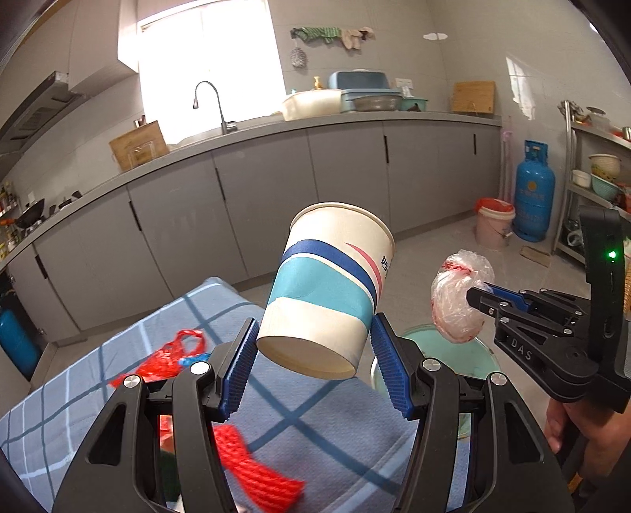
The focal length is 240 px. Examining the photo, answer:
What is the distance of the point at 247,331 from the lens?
0.10 m

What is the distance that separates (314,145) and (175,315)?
3.034 feet

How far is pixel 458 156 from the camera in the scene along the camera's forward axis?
1286 mm

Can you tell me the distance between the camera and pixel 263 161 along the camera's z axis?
3.224 feet

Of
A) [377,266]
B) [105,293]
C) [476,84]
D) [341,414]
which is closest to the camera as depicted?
[377,266]

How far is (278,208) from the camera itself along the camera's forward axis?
1.10 meters

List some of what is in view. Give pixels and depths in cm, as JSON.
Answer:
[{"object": "bag", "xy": [457, 296], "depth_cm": 19.8}, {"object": "paper cup", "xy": [331, 284], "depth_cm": 11.1}, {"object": "blue checked tablecloth", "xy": [315, 430], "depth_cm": 18.7}, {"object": "bin", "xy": [484, 355], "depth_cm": 31.7}]

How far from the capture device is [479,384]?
0.07 meters

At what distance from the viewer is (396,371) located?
76mm

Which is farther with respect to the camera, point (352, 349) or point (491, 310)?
point (491, 310)

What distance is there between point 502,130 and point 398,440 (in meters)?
2.14

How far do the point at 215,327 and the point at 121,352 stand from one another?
18.7 centimetres

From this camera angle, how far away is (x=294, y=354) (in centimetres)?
10.8

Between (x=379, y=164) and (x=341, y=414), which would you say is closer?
(x=341, y=414)

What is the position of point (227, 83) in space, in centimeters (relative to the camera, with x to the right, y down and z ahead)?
(-54.0, -111.2, 118.7)

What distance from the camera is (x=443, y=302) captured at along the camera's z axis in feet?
0.67

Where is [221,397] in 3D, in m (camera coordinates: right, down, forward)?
(-0.028, 0.043, 0.063)

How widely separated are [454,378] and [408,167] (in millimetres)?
1364
